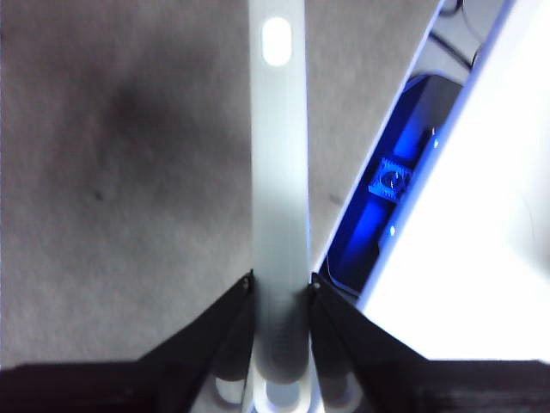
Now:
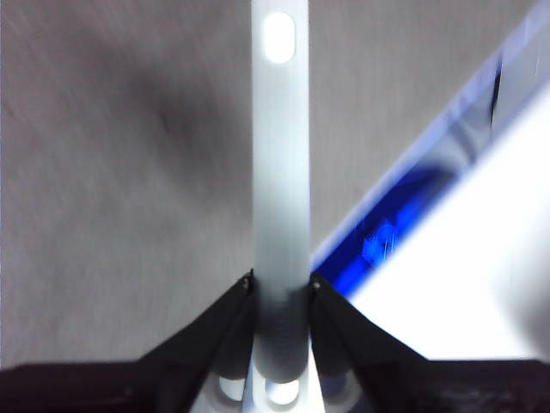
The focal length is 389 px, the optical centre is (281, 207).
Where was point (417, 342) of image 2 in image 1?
[445, 345]
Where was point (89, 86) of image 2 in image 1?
[12, 195]
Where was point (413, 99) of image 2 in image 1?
[362, 90]
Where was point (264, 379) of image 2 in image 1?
moved
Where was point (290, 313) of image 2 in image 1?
moved
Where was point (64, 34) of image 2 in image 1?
out of view
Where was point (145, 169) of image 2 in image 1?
[102, 262]
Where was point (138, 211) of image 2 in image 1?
[111, 308]
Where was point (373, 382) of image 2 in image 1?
on the gripper
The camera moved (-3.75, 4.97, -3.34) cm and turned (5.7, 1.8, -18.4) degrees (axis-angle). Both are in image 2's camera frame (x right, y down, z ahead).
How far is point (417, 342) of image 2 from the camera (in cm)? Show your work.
Match in image 1: (445, 345)
Lens distortion: small
With the camera's turn undone = (445, 345) rotated by (-5.7, -1.8, 18.4) degrees = (379, 433)
Parallax in y = 433 − 342 = 91 px
Pixels from centre = 433 − 207 = 226 px
Depth = (focal length × move down − pixels from centre × move ahead) ÷ parallax = (389 × 4.97 − 226 × (-3.34)) ÷ 91 = (1933.33 − (-754.84)) ÷ 91 = 2688.17 ÷ 91 = 29.5 cm
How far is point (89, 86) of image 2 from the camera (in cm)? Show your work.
Match in image 1: (12, 195)
Lens distortion: small
With the camera's turn undone = (12, 195) rotated by (-5.7, -1.8, 18.4) degrees = (8, 146)
Parallax in x = 8 − 89 = -81 px
Pixels from centre = 8 − 281 = -273 px
Depth = (focal length × move right − pixels from centre × move ahead) ÷ parallax = (389 × (-3.75) − (-273) × (-3.34)) ÷ (-81) = (-1458.75 − 911.82) ÷ (-81) = -2370.57 ÷ (-81) = 29.3 cm
